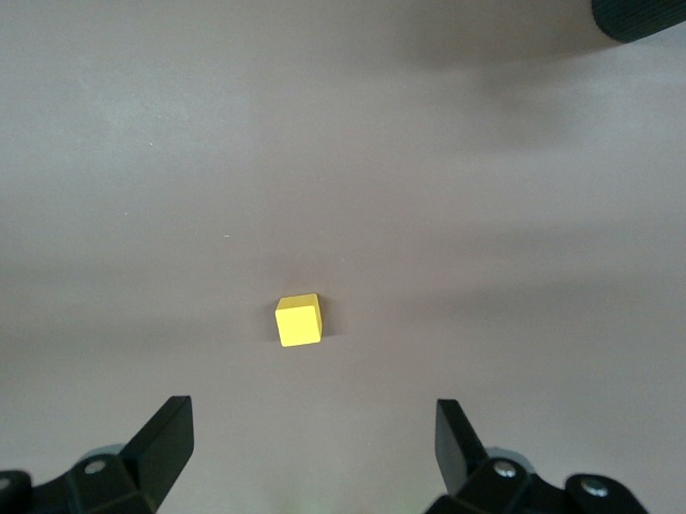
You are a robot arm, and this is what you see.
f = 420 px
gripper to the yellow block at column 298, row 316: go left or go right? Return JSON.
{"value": "left"}
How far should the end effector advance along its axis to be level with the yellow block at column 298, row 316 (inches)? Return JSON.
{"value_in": 13.0}
